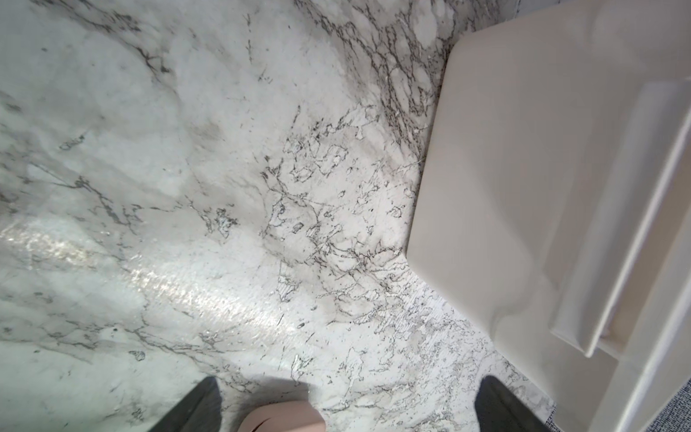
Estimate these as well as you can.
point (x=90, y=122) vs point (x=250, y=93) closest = point (x=90, y=122)
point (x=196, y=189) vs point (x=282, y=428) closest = point (x=196, y=189)
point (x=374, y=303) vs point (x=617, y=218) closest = point (x=617, y=218)
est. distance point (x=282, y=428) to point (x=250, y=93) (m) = 0.218
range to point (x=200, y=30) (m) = 0.155
